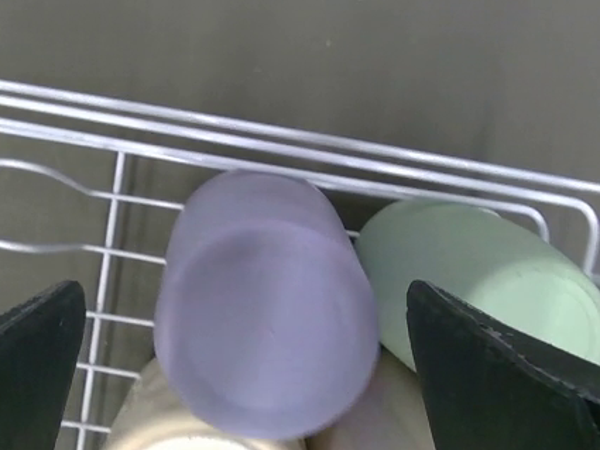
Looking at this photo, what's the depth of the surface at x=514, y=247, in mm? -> about 187 mm
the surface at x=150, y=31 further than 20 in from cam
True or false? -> false
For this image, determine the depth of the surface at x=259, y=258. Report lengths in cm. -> about 14.5 cm
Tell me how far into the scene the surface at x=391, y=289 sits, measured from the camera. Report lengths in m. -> about 0.219 m
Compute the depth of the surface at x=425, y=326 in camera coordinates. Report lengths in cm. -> about 13.6 cm
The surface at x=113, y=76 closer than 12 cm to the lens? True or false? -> false
